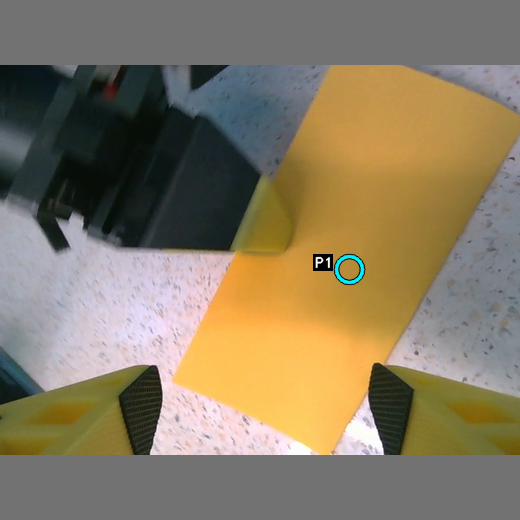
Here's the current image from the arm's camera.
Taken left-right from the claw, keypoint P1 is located 0.047 meters to the right.
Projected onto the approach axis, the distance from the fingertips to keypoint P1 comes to 0.089 meters.
